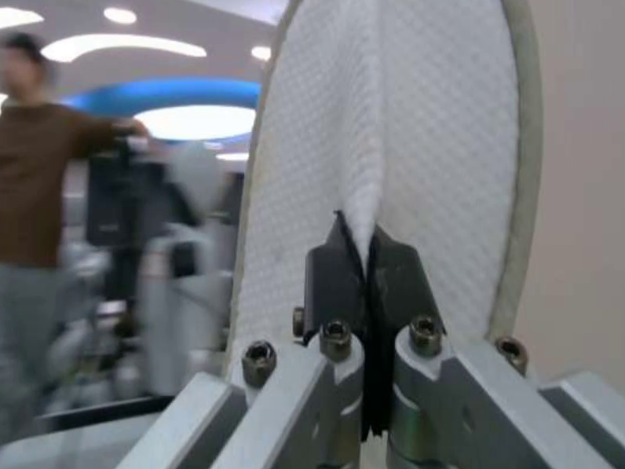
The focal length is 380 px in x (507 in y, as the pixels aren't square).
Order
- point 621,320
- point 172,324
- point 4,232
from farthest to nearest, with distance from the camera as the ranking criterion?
1. point 4,232
2. point 172,324
3. point 621,320

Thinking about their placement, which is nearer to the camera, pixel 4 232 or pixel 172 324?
pixel 172 324

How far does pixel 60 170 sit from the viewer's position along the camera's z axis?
182.0cm

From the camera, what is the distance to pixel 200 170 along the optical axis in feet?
3.946

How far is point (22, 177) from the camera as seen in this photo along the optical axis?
173.9cm

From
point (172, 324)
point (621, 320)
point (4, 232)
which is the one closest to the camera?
point (621, 320)

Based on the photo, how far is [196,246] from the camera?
1.020 metres

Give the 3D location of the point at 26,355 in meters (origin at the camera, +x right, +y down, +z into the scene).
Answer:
(-1.355, 0.431, 1.830)

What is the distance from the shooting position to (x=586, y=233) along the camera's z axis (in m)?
0.754

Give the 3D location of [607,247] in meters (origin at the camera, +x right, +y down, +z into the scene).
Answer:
(0.566, 0.019, 0.718)

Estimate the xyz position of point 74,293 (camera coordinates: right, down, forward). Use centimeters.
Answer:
(-120.9, 22.6, 196.8)

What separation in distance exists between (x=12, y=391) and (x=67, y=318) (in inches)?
12.60

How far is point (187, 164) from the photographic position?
119.5cm

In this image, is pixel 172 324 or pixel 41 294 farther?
pixel 41 294

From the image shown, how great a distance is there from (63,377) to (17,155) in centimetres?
85.3

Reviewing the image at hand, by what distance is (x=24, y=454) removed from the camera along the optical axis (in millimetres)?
924

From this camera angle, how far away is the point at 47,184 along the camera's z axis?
1.781 metres

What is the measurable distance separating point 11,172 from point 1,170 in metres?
0.041

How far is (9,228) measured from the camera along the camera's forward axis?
171.7cm

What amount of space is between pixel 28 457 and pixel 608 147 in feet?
4.482

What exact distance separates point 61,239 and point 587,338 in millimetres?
2076

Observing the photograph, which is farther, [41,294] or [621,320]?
[41,294]

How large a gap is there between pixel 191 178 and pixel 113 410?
53.8 cm
